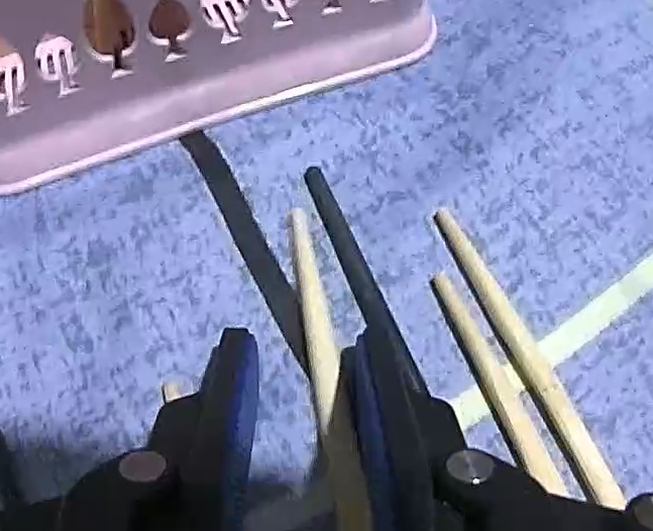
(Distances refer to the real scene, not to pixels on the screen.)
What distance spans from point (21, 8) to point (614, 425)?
154 millimetres

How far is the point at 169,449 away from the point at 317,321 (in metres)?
0.053

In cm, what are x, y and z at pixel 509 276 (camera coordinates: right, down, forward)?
(4.2, 0.3, 13.9)

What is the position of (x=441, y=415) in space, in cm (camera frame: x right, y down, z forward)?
(1.8, 2.3, 9.3)

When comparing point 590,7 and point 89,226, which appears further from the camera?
point 590,7

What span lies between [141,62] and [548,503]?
0.410 feet

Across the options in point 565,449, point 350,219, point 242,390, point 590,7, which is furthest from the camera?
point 590,7

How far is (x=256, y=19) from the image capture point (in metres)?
0.141

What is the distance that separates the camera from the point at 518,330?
130 millimetres

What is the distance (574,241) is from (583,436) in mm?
48

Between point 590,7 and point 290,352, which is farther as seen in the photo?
point 590,7

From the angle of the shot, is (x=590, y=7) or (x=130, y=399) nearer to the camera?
(x=130, y=399)

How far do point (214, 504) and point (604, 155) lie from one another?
13.3 cm

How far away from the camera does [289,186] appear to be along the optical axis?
147 millimetres

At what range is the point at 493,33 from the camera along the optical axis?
174 millimetres

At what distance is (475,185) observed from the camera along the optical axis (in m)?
0.149

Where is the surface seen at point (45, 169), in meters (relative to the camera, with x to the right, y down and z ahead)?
(-0.071, -0.023, 0.145)

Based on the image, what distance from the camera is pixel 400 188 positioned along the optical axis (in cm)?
14.9

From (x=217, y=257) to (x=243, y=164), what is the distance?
26 millimetres

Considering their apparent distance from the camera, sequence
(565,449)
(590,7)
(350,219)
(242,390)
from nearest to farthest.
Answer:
(242,390) → (565,449) → (350,219) → (590,7)

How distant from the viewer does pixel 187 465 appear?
82 mm

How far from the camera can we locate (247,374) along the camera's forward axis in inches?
4.17

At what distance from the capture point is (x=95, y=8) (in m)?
0.118
